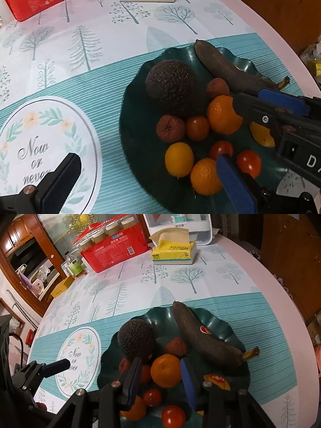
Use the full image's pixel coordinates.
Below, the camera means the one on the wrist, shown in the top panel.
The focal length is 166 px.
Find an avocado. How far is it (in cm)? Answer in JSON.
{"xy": [170, 84], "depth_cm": 16.4}
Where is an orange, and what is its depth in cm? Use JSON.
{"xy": [204, 176], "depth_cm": 14.2}
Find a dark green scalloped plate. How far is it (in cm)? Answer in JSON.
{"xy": [136, 130], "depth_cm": 18.4}
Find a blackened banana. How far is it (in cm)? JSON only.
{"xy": [231, 68], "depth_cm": 20.2}
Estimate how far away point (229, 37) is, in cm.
28.8
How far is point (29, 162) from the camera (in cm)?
18.0
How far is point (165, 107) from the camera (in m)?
0.175
